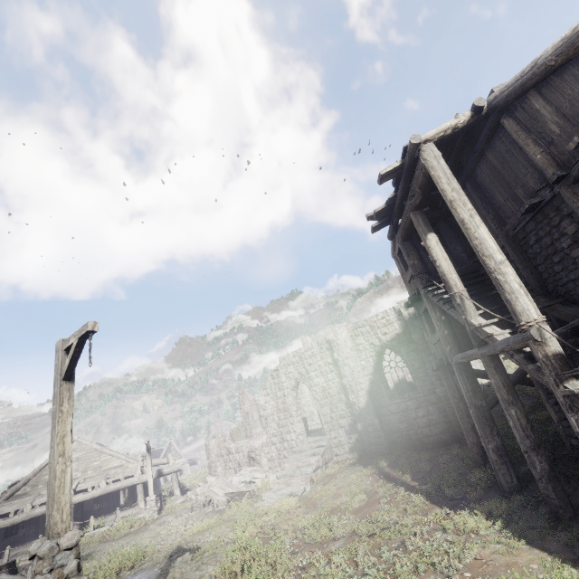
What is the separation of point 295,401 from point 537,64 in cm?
1992

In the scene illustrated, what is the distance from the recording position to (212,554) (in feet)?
33.0

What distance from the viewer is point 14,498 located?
66.2 feet

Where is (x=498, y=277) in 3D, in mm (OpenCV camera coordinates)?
(4394, -256, 6074)

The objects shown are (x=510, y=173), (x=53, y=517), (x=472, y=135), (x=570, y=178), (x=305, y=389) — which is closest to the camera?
(x=53, y=517)

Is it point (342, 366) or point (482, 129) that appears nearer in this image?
point (482, 129)

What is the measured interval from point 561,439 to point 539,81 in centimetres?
1168

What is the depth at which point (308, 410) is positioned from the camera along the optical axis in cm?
3078

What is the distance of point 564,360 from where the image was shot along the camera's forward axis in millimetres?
5277

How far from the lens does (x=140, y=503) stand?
68.3ft

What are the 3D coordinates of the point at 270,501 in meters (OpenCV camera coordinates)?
(-0.99, 10.81, 14.76)

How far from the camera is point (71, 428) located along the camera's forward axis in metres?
5.74

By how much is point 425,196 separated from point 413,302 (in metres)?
4.80

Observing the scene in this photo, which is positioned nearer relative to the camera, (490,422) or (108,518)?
(490,422)

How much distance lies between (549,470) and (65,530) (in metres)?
10.0

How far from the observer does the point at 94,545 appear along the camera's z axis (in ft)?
53.7

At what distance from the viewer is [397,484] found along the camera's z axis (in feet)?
40.3

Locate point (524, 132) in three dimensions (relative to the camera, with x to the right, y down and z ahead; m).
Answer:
(5.65, -3.78, 6.97)

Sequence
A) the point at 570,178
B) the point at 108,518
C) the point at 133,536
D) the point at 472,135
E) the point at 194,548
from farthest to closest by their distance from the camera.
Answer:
the point at 108,518 → the point at 133,536 → the point at 194,548 → the point at 472,135 → the point at 570,178

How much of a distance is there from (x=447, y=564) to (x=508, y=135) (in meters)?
10.0

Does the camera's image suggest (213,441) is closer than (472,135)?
No

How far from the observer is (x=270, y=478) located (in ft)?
63.2

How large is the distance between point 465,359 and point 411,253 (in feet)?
14.3
